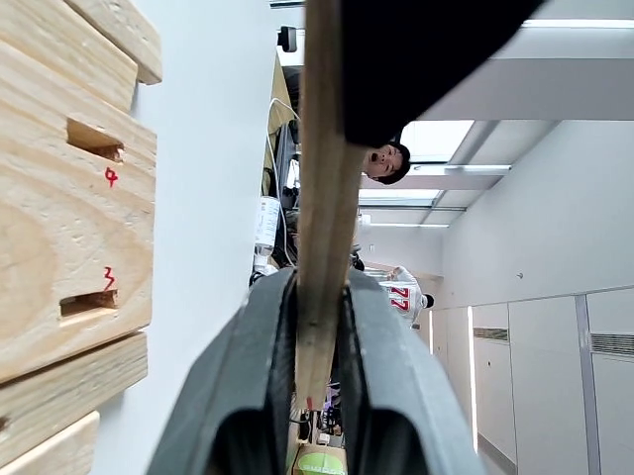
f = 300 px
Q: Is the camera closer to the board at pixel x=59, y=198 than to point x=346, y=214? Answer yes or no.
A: no
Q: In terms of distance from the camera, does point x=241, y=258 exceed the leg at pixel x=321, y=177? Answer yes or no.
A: yes
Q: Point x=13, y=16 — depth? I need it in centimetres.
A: 12.1
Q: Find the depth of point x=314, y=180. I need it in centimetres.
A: 6.2
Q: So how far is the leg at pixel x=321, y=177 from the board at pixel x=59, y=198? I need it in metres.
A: 0.151
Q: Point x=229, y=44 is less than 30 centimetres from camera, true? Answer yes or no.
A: no
